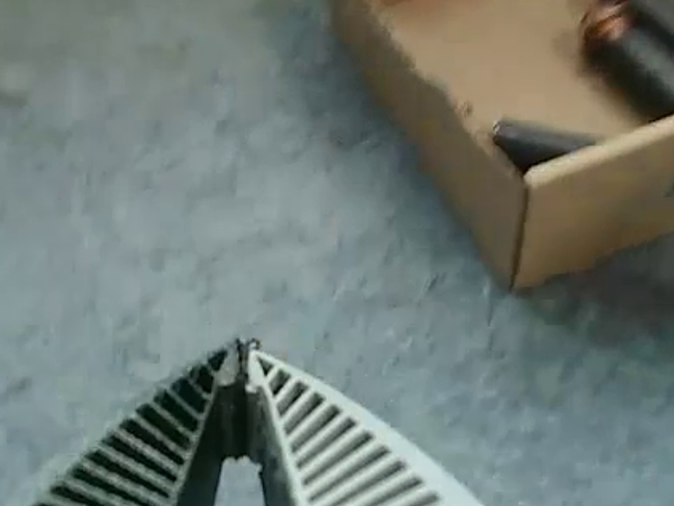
Comparing the point at (497, 234) and the point at (433, 47), the smaller distance from the camera belongs to the point at (497, 234).
From the lens, the point at (405, 61) is about 220 mm away.
Between the point at (485, 373) and the point at (47, 297), the one that lies farther from the camera is the point at (47, 297).
The distance from the camera to the point at (260, 282) comes out to 231 mm.
The z-distance from the camera to the point at (130, 191) is 263 mm.
